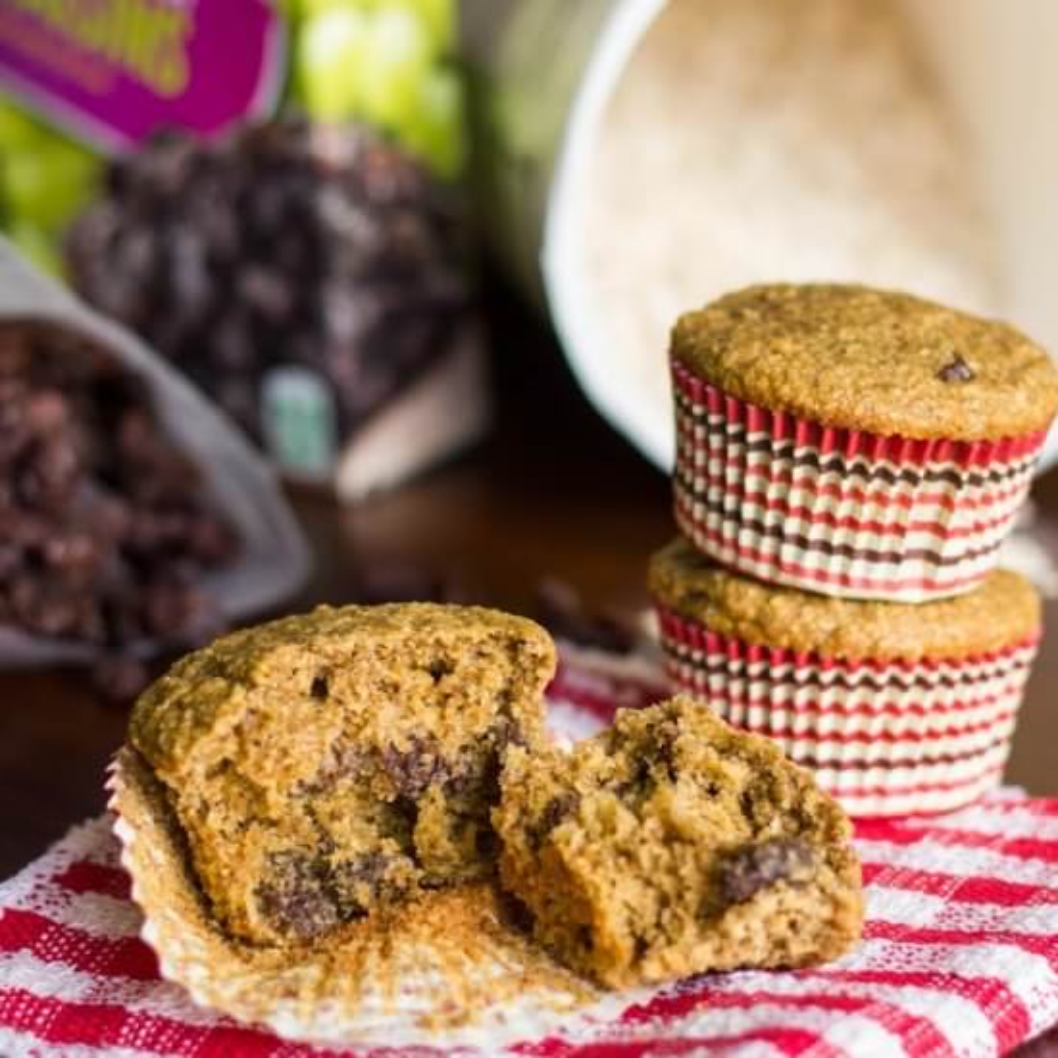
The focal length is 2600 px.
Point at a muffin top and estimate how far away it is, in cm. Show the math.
Pixel: (306, 653)
Edge pixels: (133, 714), (533, 622)
Apparent size = √((533 − 133)² + (714 − 622)²) = 410 px
Actual size ≈ 6.3 cm
Depth = focal length × actual size / apparent size = 2600 × 6.3 / 410 = 40.0 cm
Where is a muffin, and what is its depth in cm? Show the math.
Pixel: (341, 758)
Edge pixels: (183, 831), (553, 662)
Apparent size = √((553 − 183)² + (831 − 662)²) = 407 px
Actual size ≈ 6.3 cm
Depth = focal length × actual size / apparent size = 2600 × 6.3 / 407 = 40.2 cm
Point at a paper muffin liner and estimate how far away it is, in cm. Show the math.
Pixel: (862, 714)
Edge pixels: (666, 668), (1008, 749)
Apparent size = √((1008 − 666)² + (749 − 668)²) = 351 px
Actual size ≈ 6.1 cm
Depth = focal length × actual size / apparent size = 2600 × 6.1 / 351 = 45.2 cm
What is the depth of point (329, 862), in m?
0.403
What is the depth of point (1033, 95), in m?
0.591
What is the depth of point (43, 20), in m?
0.622
